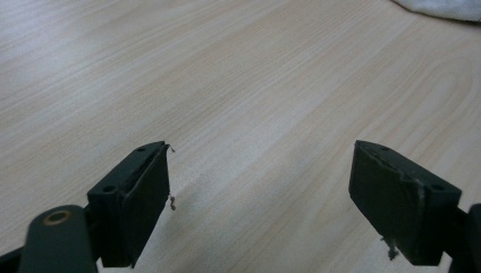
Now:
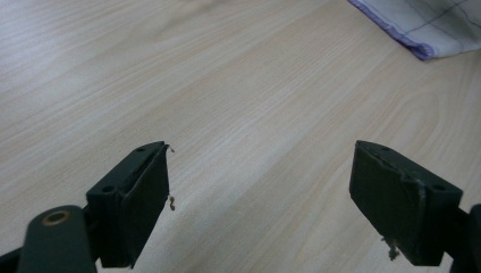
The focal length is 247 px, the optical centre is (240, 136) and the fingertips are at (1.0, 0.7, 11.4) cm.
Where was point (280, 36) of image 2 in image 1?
[298, 1]
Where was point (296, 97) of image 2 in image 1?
[316, 61]
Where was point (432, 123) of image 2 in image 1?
[465, 88]
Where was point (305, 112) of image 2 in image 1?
[326, 76]
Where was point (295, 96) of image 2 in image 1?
[314, 60]
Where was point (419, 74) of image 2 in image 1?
[450, 39]
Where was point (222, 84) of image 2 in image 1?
[239, 48]
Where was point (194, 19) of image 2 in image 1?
out of view
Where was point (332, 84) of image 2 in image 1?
[354, 49]
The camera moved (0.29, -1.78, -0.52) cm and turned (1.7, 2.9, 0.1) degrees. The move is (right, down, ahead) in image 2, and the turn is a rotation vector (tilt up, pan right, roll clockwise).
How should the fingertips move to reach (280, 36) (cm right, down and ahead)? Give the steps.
In image 1: (298, 1)
Lens distortion: small
Without the rotation = (298, 1) rotated by (-1.7, -2.9, -0.1) degrees = (284, 12)
Parallax in y = 12 - 36 = -24 px
Pixels from centre = 12 - 136 = -124 px
Depth = (focal length · move down - pixels from centre · move ahead) / parallax = (247 · (-1.78) - (-124) · (-0.52)) / (-24) = (-439.66 - 64.48) / (-24) = -504.14 / (-24) = 21.0 cm
Right of the camera = (x - centre x) · depth / focal length = (280 - 240) · 21.0 / 247 = 3.4 cm
Down from the camera = (y - centre y) · depth / focal length = (36 - 136) · 21.0 / 247 = -8.5 cm
From the fingertips = (right, down, depth) - fingertips = (3.4, -8.5, 21.0) - (1.0, 0.7, 11.4) = (2.4, -9.2, 9.6) cm
Between the fingers? no
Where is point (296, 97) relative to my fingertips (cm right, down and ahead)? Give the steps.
In image 1: (316, 61)
Lens distortion: small
Without the rotation = (316, 61) rotated by (-1.7, -2.9, -0.1) degrees = (302, 70)
Parallax in y = 70 - 97 = -27 px
Pixels from centre = 70 - 136 = -66 px
Depth = (focal length · move down - pixels from centre · move ahead) / parallax = (247 · (-1.78) - (-66) · (-0.52)) / (-27) = (-439.66 - 34.32) / (-27) = -473.98 / (-27) = 17.6 cm
Right of the camera = (x - centre x) · depth / focal length = (296 - 240) · 17.6 / 247 = 4.0 cm
Down from the camera = (y - centre y) · depth / focal length = (97 - 136) · 17.6 / 247 = -2.8 cm
From the fingertips = (right, down, depth) - fingertips = (4.0, -2.8, 17.6) - (1.0, 0.7, 11.4) = (3.0, -3.5, 6.2) cm
Between the fingers? no
